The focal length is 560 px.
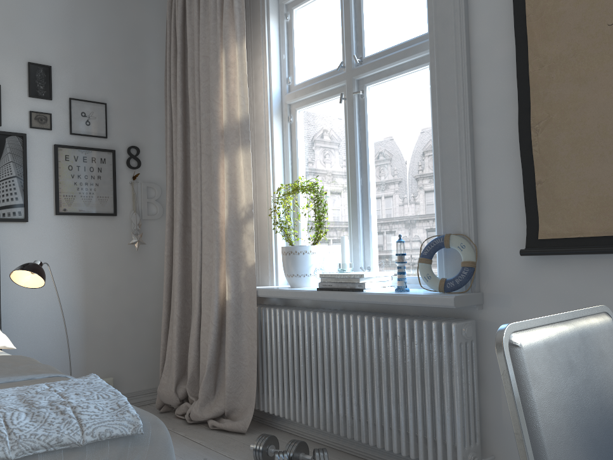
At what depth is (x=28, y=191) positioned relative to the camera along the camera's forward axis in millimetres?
3195

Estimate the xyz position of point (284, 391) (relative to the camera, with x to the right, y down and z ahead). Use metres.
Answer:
(-0.11, 0.80, 2.77)

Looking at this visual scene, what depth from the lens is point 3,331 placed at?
3.06 metres

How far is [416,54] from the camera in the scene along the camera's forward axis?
2.44 metres

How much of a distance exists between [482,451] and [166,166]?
2386mm

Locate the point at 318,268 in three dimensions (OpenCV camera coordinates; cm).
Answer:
(6, 18, 269)

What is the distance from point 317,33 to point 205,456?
2.20 metres

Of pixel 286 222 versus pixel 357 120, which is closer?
pixel 357 120

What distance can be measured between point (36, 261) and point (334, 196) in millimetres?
1496

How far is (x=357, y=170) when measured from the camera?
107 inches

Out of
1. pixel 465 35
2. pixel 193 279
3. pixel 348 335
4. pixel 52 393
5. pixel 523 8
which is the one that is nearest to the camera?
pixel 52 393

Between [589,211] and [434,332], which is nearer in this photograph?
[589,211]

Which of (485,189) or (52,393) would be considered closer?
(52,393)

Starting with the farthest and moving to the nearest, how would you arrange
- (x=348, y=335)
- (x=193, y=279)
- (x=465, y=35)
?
1. (x=193, y=279)
2. (x=348, y=335)
3. (x=465, y=35)

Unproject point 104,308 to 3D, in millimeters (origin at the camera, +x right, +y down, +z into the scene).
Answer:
(-1242, 484, 3440)

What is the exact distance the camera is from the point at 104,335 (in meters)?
3.43

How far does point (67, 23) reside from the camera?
340 centimetres

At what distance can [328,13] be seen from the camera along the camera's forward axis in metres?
2.93

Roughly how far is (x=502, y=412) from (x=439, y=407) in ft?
0.73

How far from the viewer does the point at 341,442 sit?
2.61 m

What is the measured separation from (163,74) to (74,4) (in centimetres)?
66

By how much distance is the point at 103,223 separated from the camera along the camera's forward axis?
3.47 m

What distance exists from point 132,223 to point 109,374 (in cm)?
95
